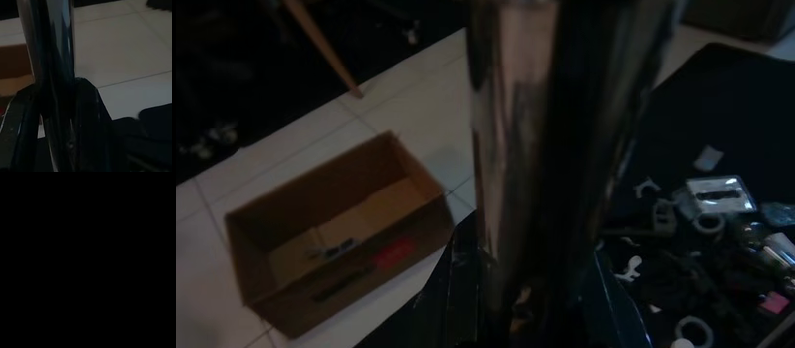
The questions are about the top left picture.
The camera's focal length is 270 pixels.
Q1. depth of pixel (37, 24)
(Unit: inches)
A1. Looks like 3.1in.

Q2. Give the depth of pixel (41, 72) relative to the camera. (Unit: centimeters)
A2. About 8.9cm from the camera.

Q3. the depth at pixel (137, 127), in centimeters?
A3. Roughly 92.2cm from the viewpoint.

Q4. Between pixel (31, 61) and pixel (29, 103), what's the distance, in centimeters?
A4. Roughly 1.4cm in a straight line.

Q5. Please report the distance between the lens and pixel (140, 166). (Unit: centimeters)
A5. I'd estimate 80.0cm.

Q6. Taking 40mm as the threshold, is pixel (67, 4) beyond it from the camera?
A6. Yes

